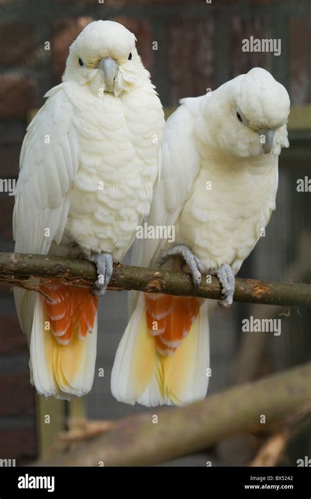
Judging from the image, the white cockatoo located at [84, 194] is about 29.0 centimetres long.
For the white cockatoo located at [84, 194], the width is 10.2 centimetres.
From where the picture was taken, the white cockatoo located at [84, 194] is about 79.6 centimetres away.
